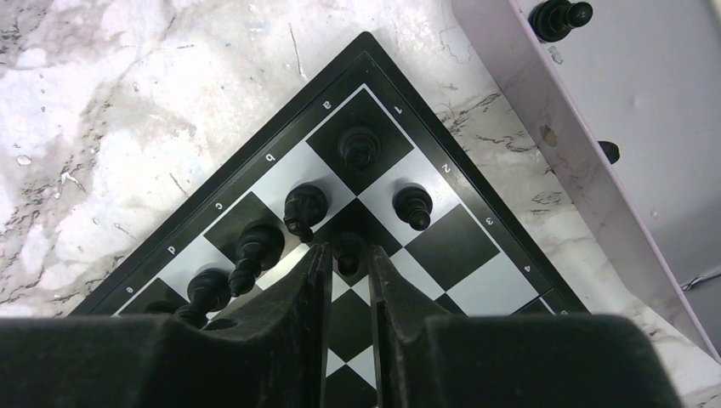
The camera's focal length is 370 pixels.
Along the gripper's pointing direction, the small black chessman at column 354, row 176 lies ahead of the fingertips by 0.027 metres.
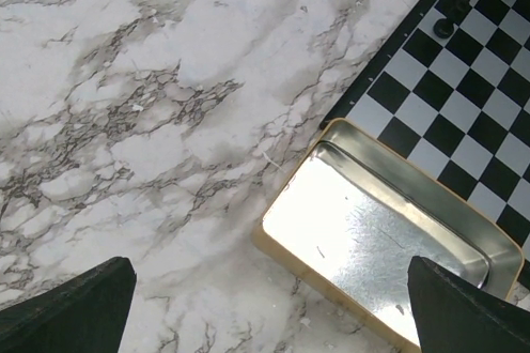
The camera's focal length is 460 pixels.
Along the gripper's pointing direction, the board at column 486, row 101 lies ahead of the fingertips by 0.275 metres.
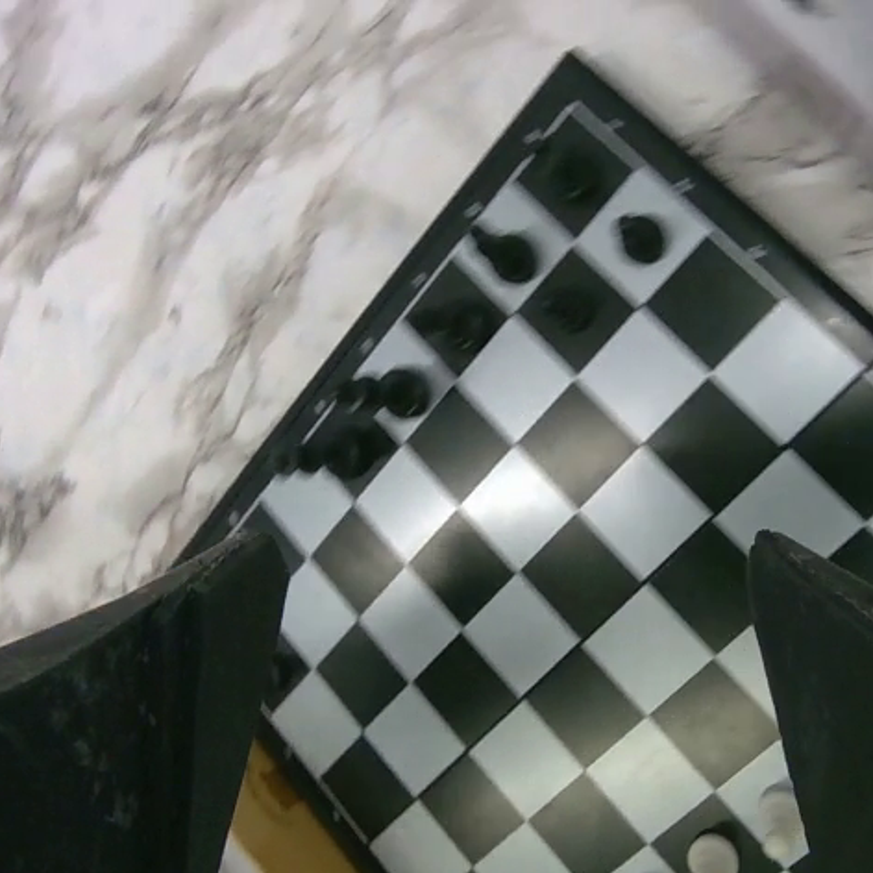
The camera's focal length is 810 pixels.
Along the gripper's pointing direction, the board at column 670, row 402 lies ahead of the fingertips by 0.096 metres.
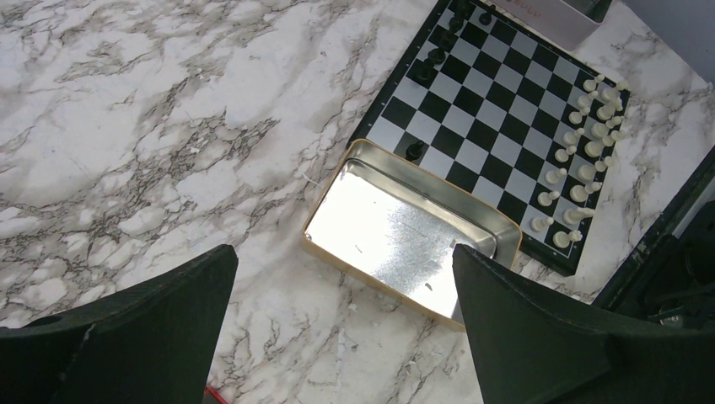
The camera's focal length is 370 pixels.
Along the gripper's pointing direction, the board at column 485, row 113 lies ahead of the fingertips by 0.277 metres.
